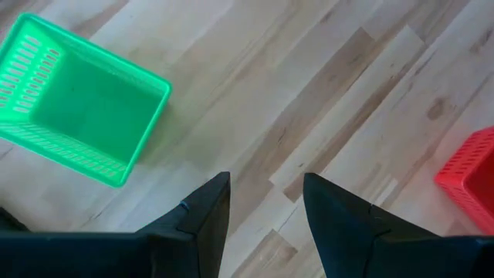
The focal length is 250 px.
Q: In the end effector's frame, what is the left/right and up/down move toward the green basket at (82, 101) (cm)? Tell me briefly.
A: You'd go 20.1 cm to the left and 0.1 cm up.
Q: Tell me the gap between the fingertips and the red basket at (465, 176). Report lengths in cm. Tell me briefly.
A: About 28.2 cm from the red basket at (465, 176).
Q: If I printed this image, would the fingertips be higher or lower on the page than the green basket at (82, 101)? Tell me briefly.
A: The fingertips are lower in the image.
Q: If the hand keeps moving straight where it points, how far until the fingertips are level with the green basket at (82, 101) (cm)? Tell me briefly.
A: About 18.5 cm, forward only.
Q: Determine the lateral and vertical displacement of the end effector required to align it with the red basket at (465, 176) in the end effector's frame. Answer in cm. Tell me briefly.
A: Move 22.9 cm to the right and 7.4 cm down.
